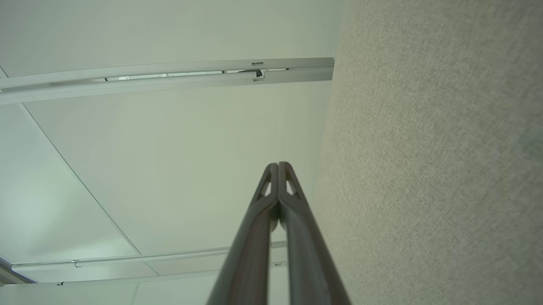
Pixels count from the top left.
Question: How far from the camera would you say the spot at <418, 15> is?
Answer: ~17.4 centimeters

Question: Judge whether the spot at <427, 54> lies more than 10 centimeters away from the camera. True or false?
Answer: true

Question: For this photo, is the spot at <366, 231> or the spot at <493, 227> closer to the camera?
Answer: the spot at <493, 227>

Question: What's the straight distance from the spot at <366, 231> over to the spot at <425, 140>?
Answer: ~15.8 centimeters

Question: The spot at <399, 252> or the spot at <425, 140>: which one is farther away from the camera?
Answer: the spot at <399, 252>

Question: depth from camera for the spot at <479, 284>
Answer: ~13.1 centimeters

